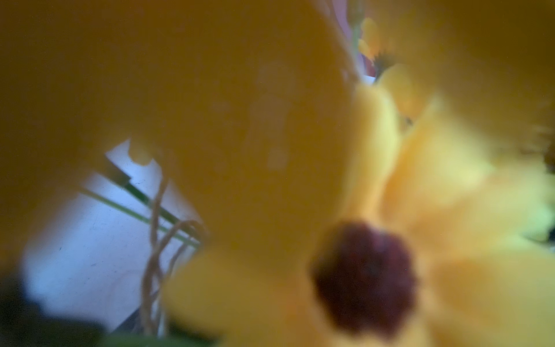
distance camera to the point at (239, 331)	6 cm
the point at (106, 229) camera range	14 cm
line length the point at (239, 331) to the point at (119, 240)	13 cm
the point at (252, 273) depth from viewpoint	10 cm
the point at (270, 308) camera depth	8 cm
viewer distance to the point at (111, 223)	15 cm
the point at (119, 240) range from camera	14 cm
